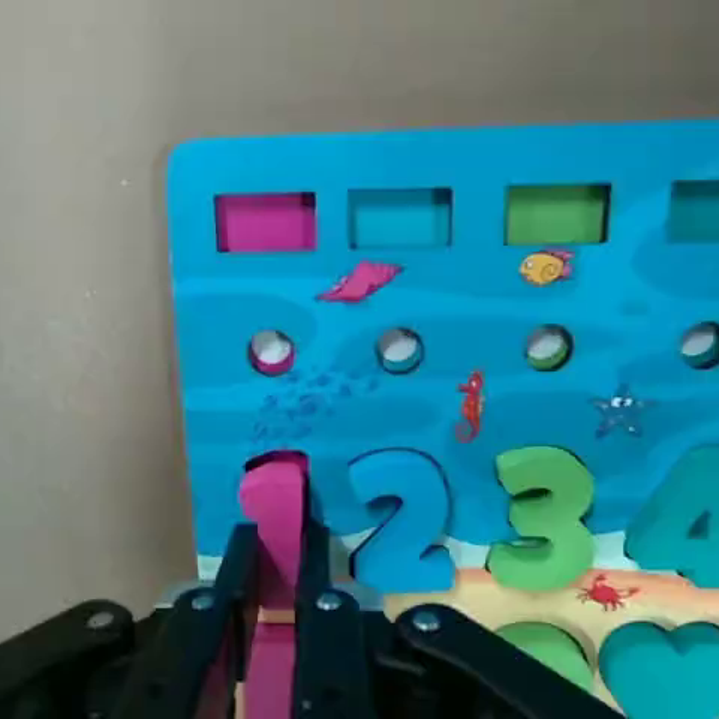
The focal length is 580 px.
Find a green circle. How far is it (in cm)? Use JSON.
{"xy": [548, 649], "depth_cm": 15.9}
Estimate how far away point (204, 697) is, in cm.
9.1
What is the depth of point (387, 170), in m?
0.135
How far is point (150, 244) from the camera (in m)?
0.150
